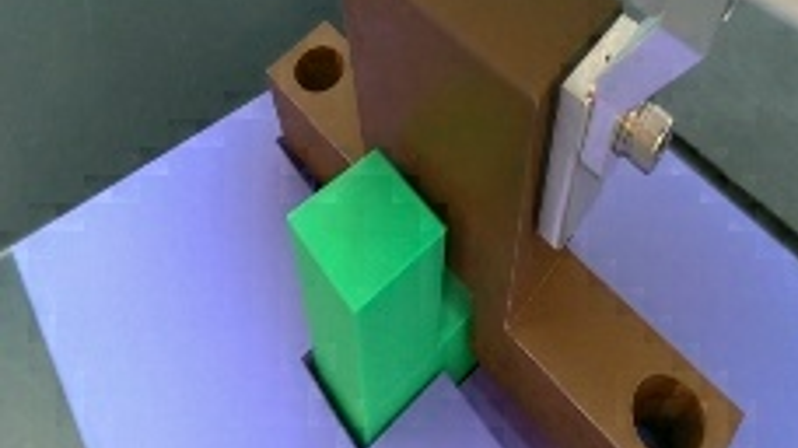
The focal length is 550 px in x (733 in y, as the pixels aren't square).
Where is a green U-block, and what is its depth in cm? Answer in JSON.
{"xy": [383, 309], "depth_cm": 14.0}
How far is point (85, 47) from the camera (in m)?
0.26
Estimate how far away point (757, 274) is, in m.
0.21
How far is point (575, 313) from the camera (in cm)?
16.5
